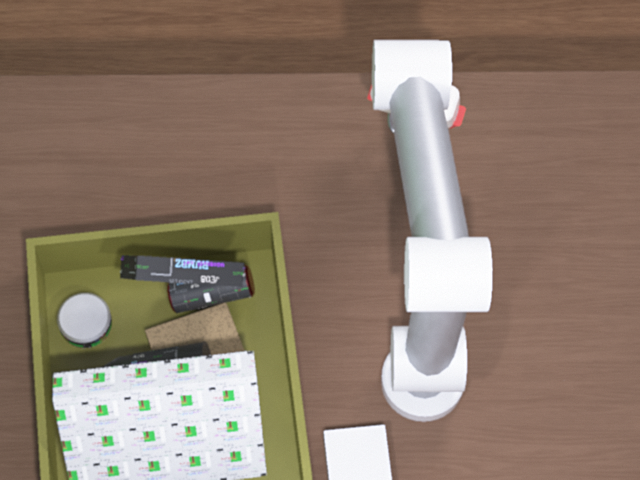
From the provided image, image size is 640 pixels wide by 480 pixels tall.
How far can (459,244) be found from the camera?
7.358ft

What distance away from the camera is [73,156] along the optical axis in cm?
283.0

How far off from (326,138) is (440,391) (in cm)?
52.1

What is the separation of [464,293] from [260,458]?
471mm

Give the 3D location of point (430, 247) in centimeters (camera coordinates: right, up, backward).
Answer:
(14.8, -1.0, -223.7)

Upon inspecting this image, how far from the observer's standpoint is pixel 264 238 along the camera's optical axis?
8.931ft

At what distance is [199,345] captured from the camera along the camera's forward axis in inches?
102.05

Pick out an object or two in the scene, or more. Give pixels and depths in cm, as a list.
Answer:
- box [162,420]: 243.8 cm

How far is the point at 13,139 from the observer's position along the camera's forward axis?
9.318ft

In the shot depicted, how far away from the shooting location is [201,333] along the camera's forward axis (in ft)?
8.743

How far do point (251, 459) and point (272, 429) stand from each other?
0.474ft

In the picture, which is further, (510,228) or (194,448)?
(510,228)

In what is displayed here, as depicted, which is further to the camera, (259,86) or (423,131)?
(259,86)

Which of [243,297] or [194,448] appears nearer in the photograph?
[194,448]

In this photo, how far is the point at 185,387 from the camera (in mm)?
2405

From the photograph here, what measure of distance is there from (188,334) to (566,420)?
617 millimetres

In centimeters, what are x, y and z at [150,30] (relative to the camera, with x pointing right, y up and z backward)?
(-36.9, 45.7, -364.7)

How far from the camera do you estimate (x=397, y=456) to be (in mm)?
2633
